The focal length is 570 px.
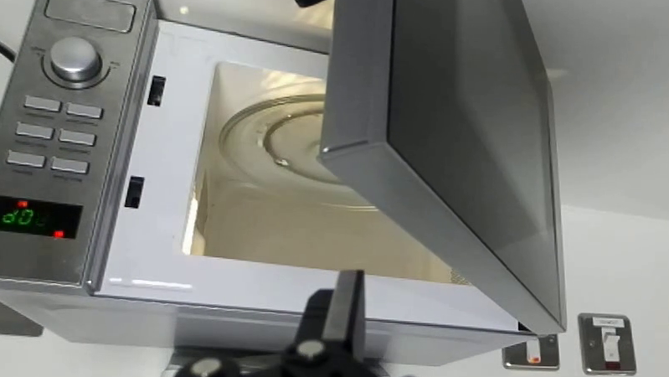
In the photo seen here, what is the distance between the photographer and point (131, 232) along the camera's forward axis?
0.44 metres

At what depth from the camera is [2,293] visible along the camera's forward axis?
0.42 meters

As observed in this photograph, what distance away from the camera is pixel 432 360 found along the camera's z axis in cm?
64.9

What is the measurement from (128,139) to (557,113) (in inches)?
16.97

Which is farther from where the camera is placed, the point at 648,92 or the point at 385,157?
the point at 648,92

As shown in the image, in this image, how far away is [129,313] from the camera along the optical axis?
1.557 feet

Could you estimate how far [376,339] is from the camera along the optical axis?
1.762 feet

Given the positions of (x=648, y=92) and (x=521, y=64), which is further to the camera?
(x=648, y=92)

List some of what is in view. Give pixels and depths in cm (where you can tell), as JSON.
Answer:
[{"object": "control panel", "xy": [57, 146], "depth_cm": 43.2}, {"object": "door", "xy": [471, 122], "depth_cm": 27.3}, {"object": "glass turntable", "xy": [247, 138]}]

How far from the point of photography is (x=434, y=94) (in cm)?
22.9

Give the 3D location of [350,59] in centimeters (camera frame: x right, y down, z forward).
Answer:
(0.6, -4.4, 20.0)

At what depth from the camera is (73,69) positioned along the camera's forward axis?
0.45m

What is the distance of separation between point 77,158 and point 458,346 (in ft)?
1.19

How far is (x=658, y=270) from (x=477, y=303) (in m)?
0.53

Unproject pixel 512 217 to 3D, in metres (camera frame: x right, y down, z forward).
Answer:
(0.104, 0.017, 0.323)

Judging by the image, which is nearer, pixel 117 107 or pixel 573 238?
pixel 117 107

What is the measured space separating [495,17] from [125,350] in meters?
0.55

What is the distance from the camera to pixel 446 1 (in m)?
0.26
